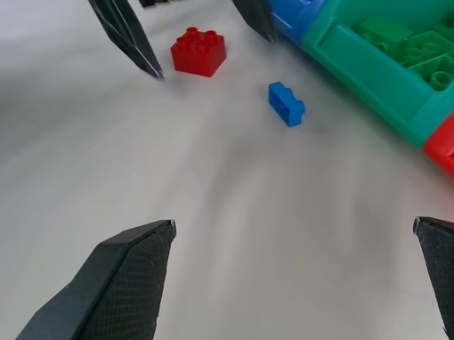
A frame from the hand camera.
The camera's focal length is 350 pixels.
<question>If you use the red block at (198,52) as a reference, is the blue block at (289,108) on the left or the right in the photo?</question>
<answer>Right</answer>
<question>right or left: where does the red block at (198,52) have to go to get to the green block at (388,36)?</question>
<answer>Right</answer>
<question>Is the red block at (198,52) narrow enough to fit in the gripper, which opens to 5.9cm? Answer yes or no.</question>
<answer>Yes</answer>
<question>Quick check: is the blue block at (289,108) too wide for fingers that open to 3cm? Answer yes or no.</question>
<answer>No</answer>
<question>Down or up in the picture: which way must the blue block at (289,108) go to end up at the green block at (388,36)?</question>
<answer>Up</answer>
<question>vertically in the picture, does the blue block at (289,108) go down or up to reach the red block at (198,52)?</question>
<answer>Up</answer>
